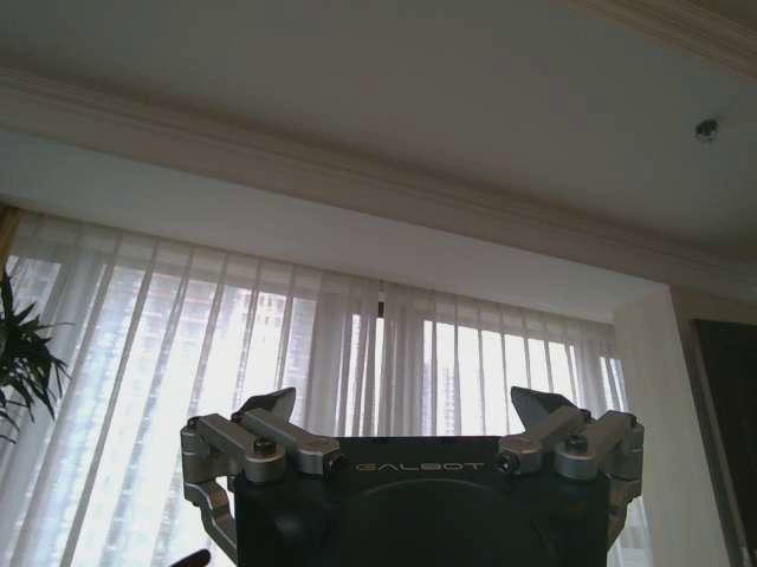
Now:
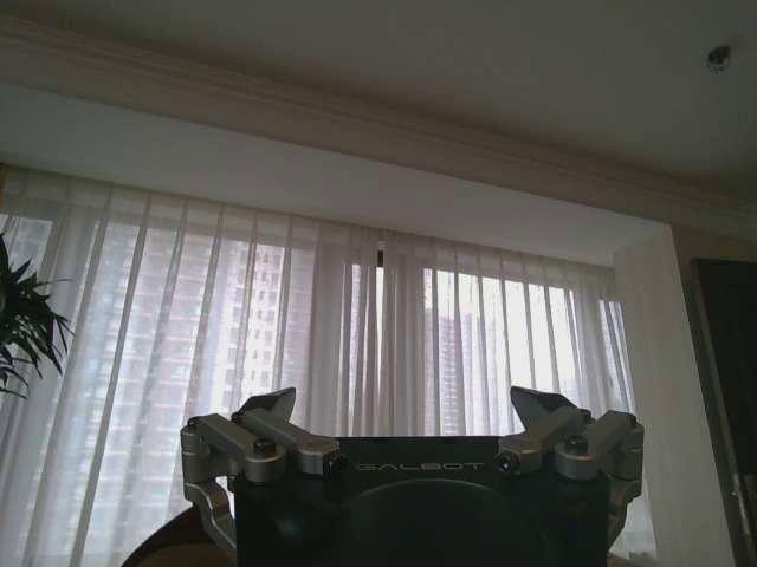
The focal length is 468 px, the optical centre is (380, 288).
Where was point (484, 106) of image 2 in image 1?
[483, 168]
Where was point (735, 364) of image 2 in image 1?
[738, 429]
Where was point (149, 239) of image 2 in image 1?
[154, 283]
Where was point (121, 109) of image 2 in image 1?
[135, 161]
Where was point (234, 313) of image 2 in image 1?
[234, 356]
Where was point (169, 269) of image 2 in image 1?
[172, 312]
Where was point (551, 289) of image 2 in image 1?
[552, 345]
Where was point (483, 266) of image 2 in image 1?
[483, 319]
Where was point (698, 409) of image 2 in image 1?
[702, 475]
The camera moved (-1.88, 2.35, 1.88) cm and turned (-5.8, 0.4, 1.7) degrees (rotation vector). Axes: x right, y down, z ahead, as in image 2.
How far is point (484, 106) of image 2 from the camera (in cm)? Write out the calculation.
In image 1: (483, 168)
Lens distortion: small
Corrected for the turn = (483, 168) rotated by (5.8, -0.4, -1.7) degrees = (478, 113)
Shift in y = 113 - 106 = 7 px, too small to triangulate
Depth: about 197.4 cm
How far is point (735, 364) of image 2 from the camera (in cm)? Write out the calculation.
In image 1: (738, 429)
Lens distortion: small
Corrected for the turn = (738, 429) rotated by (5.8, -0.4, -1.7) degrees = (728, 368)
Shift in x = 728 - 735 = -7 px, too small to triangulate
Depth: about 209.8 cm
